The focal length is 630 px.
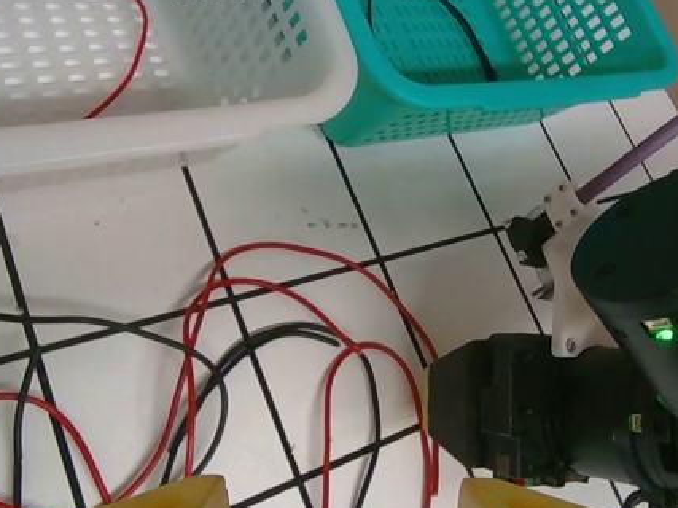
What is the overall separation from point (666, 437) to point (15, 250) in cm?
29.2

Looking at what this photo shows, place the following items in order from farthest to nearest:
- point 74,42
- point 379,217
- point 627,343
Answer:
1. point 379,217
2. point 74,42
3. point 627,343

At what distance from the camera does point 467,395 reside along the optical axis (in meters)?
0.295

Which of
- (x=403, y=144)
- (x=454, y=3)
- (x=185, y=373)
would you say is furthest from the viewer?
(x=454, y=3)

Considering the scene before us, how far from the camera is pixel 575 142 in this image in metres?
0.520

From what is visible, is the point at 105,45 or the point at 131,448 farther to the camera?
the point at 105,45

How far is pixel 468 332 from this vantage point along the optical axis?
0.398 metres

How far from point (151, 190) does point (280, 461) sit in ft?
0.522

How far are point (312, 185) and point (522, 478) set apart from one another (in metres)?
0.206

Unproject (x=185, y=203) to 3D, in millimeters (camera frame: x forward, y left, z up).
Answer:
(348, 85, 28)

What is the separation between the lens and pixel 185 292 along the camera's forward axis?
32.8 centimetres

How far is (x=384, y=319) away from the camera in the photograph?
37.4cm

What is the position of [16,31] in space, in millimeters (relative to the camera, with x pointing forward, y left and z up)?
(339, 174, 120)

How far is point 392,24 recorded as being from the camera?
47.4cm

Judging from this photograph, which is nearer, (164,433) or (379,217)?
(164,433)

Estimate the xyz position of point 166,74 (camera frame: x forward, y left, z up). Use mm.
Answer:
(370, 101, 105)

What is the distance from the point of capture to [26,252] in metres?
0.301

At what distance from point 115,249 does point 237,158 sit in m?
0.093

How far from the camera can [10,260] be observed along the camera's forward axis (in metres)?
0.296

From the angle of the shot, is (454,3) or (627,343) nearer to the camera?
(627,343)

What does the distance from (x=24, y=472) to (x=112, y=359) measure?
0.201ft

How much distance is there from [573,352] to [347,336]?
0.128 m

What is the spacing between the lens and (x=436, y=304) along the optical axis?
1.296 ft
